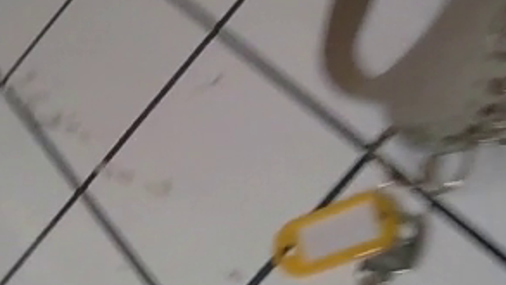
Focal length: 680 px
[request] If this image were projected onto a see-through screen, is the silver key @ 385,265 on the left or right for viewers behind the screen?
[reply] left
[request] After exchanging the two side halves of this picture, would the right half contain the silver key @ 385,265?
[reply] no
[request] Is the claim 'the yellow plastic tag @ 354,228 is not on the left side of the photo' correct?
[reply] yes
